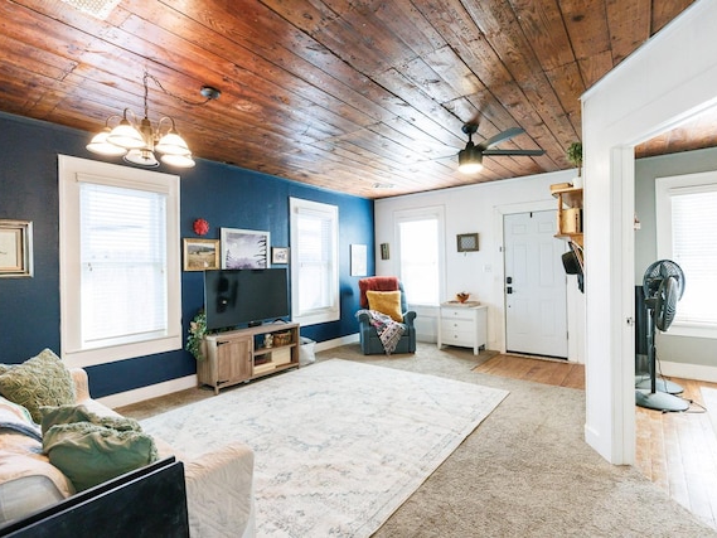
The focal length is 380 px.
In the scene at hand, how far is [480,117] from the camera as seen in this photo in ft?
9.89

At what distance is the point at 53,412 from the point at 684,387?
5.10 m

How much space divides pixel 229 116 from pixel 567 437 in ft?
11.5

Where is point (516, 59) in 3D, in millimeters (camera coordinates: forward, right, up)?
(2173, 913, 1211)

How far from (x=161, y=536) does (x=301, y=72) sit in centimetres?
230

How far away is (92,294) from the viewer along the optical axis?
351cm

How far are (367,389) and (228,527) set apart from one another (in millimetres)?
2552

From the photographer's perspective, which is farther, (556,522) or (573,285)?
(573,285)

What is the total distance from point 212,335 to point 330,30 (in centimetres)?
316

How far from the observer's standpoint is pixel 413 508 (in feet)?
6.57

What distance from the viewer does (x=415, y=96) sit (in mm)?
2616

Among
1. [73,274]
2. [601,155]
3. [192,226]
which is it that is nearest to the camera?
[601,155]

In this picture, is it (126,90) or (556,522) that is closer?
(556,522)

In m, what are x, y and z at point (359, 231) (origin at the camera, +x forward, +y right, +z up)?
(6.53, 0.03, 0.65)

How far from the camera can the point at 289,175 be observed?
5.01m

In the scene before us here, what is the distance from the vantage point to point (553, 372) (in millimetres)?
4423

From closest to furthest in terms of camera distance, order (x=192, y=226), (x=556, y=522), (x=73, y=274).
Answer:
(x=556, y=522), (x=73, y=274), (x=192, y=226)

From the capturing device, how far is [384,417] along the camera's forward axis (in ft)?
10.4

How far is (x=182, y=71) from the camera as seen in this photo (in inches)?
89.5

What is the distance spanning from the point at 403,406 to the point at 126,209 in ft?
10.5

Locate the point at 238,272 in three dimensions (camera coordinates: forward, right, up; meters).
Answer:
(4.34, -1.35, -0.04)

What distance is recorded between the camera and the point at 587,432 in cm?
264

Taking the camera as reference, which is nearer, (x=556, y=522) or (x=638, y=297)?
(x=556, y=522)
